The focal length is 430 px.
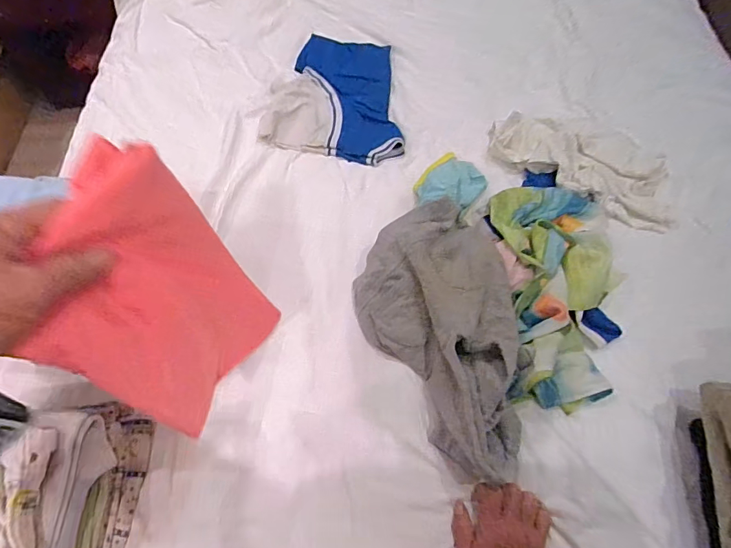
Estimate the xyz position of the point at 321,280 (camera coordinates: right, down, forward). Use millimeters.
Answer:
(-71, 11, 699)

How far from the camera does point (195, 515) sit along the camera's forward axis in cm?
53.3

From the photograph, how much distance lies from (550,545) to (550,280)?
0.337 metres

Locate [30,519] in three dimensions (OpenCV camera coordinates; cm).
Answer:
(-34.7, 25.5, 44.9)

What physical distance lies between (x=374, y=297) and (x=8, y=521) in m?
0.470

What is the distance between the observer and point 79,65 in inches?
63.84

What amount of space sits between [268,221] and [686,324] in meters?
0.725

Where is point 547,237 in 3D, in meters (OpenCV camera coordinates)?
(0.275, -0.055, 0.655)

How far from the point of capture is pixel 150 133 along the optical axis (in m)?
0.879

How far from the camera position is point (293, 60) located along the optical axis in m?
0.962

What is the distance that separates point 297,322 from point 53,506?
34.9 centimetres

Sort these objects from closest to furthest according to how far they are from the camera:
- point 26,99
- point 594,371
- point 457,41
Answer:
point 594,371 < point 457,41 < point 26,99

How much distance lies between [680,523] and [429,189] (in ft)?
1.793

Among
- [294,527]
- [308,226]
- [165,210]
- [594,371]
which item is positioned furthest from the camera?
[308,226]

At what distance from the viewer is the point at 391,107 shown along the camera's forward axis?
2.918 ft

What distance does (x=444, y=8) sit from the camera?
1054 millimetres

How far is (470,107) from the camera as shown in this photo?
90.7 centimetres

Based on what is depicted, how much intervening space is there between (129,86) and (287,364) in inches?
30.03

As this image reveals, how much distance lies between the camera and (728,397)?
489 millimetres

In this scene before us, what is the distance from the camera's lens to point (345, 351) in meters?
0.628

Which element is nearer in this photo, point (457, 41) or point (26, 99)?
point (457, 41)

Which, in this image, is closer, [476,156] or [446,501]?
[446,501]

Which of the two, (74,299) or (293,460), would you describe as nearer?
(74,299)
